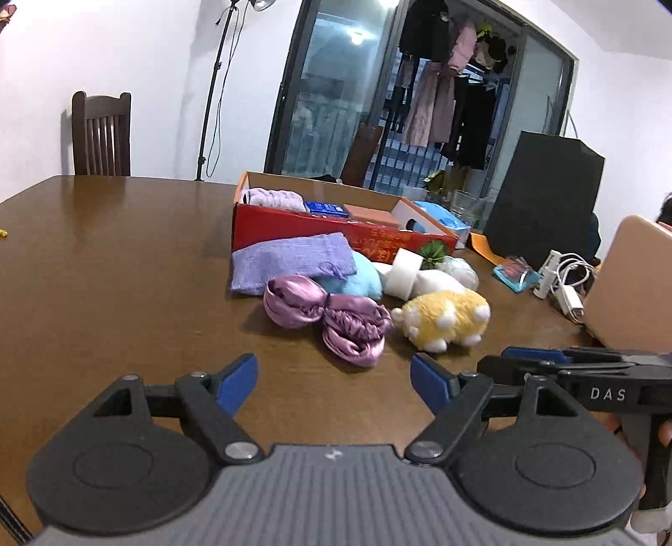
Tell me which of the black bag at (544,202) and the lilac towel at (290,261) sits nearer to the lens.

the lilac towel

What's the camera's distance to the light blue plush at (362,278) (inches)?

~14.0 inches

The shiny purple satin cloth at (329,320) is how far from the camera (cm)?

~28.5 centimetres

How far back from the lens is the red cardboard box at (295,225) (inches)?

~15.3 inches

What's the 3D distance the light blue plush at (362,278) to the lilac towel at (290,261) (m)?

~0.083 metres

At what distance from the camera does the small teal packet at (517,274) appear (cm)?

~54.2 centimetres

